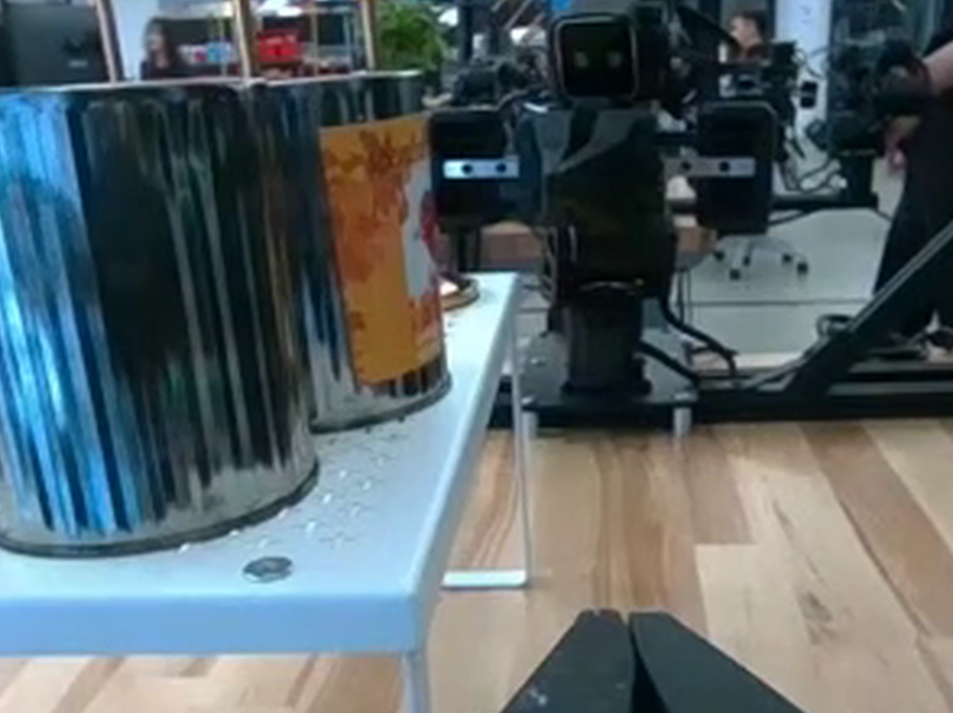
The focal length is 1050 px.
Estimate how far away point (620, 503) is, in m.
0.582
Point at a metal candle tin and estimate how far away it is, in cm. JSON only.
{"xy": [89, 215], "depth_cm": 19.8}
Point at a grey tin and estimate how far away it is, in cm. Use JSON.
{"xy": [312, 105], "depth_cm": 24.8}
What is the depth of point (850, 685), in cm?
41.1
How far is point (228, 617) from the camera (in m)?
0.199
